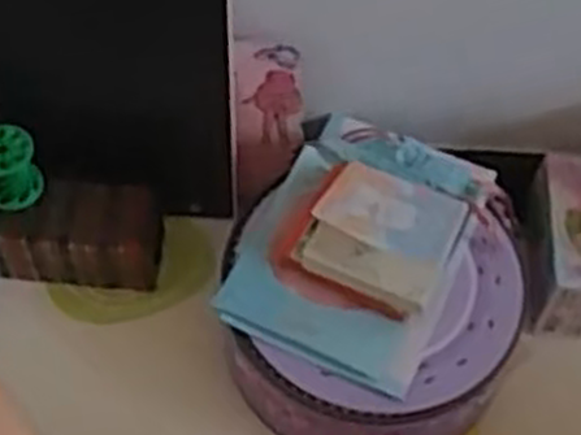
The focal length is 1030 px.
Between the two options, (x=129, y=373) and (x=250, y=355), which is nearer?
(x=250, y=355)

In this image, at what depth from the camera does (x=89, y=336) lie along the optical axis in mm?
805

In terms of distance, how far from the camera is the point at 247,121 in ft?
2.543

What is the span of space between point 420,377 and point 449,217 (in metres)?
0.106

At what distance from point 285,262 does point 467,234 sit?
0.128 meters

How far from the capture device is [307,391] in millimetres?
683

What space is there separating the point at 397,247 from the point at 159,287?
0.737 feet

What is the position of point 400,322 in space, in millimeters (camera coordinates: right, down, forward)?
(72, 68, 696)

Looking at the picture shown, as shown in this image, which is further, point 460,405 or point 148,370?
point 148,370

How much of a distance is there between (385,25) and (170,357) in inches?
11.71

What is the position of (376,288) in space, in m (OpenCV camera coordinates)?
(0.056, 0.046, 0.691)

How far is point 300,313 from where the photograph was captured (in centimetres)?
70.4

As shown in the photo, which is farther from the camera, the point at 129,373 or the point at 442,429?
the point at 129,373

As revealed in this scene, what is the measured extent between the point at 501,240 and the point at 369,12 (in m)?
0.185

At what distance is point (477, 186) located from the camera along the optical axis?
73.7 centimetres

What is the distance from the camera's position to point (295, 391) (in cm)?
68.4

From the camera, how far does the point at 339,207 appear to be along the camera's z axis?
678 millimetres

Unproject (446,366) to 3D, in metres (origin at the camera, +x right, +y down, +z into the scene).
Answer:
(0.100, 0.096, 0.690)

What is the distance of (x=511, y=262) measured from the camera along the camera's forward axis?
0.736 m

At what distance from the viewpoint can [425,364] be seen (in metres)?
0.685

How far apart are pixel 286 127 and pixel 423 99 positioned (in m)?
0.106
